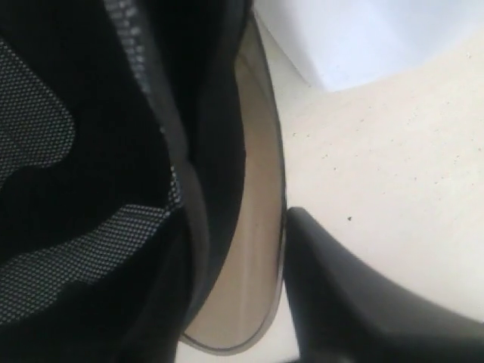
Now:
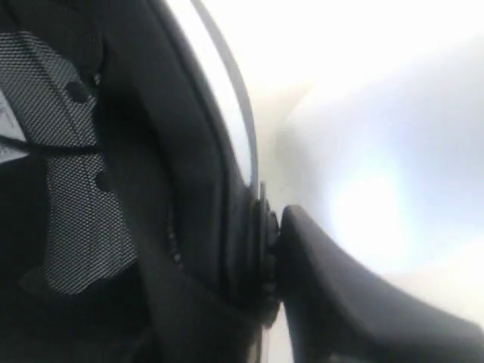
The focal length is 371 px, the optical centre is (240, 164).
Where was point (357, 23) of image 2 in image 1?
out of view
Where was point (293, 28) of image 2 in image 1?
out of view
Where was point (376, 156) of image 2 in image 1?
out of view
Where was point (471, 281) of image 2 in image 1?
[464, 85]
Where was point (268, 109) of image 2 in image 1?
out of view
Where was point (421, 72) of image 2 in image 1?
out of view
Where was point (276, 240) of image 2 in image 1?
on the gripper
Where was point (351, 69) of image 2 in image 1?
out of view
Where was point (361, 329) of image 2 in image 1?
on the gripper
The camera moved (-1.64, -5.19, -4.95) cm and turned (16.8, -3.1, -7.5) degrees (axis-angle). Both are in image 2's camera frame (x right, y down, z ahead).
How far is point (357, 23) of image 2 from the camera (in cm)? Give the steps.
Match in image 1: out of view, so can't triangulate
Depth by eye ≈ 32.4 cm
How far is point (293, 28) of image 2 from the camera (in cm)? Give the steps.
Match in image 1: out of view, so can't triangulate
Depth by eye ≈ 31.5 cm
